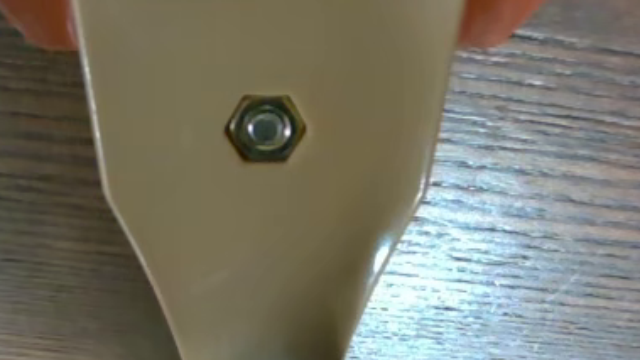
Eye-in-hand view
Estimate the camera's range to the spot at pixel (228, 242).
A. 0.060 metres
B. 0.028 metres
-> A
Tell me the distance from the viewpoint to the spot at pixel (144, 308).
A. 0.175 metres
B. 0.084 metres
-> B
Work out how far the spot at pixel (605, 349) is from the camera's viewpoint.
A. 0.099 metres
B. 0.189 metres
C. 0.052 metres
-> A
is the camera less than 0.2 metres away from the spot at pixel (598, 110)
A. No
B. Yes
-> B
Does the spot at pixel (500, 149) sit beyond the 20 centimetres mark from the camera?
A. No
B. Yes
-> A
